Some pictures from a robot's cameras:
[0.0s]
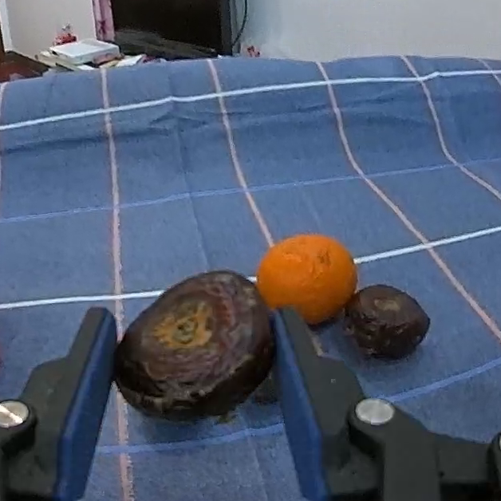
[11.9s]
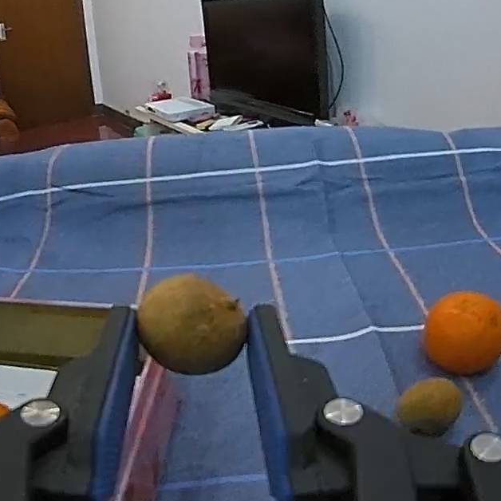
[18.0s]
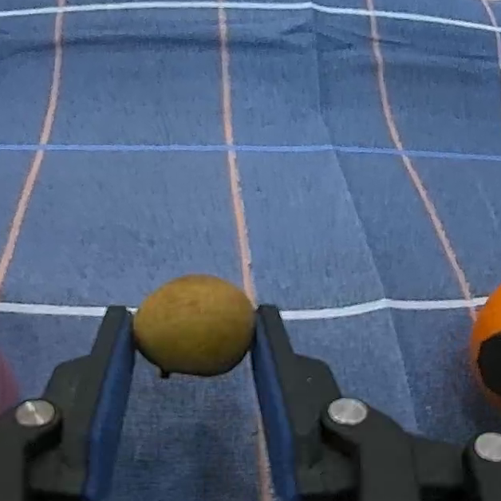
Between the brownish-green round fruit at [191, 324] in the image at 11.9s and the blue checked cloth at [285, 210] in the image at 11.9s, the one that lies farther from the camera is the blue checked cloth.
